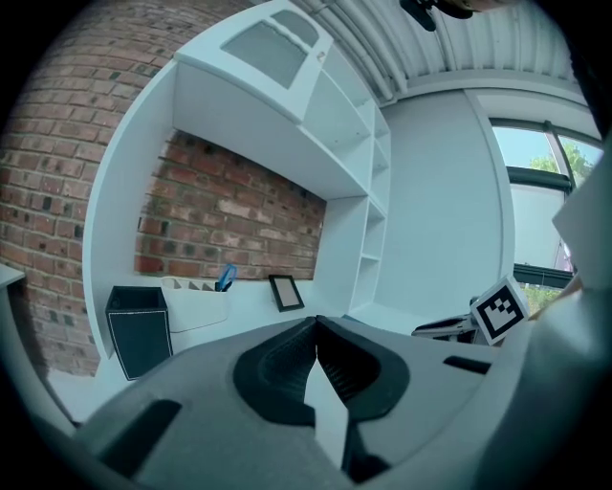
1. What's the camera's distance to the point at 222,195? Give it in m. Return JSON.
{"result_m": 0.45}
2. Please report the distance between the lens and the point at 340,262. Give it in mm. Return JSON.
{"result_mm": 612}
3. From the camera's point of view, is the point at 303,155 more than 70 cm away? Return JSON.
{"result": false}
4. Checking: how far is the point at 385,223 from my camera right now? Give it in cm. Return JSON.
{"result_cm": 76}
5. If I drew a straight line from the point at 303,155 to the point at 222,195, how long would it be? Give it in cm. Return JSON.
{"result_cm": 31}
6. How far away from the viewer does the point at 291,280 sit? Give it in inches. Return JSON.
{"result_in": 24}
